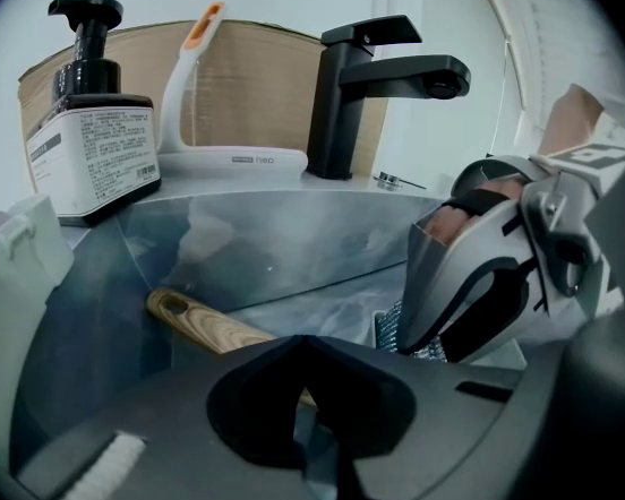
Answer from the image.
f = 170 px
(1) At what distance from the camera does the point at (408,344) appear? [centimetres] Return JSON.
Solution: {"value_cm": 9.7}
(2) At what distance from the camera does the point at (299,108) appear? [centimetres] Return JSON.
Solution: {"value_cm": 20.6}
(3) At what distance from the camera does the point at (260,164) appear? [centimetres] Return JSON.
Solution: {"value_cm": 13.5}
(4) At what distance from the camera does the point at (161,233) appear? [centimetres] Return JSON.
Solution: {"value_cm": 9.4}
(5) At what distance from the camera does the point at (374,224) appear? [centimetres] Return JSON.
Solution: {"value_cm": 20.2}
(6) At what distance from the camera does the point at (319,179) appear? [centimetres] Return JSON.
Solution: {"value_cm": 17.6}
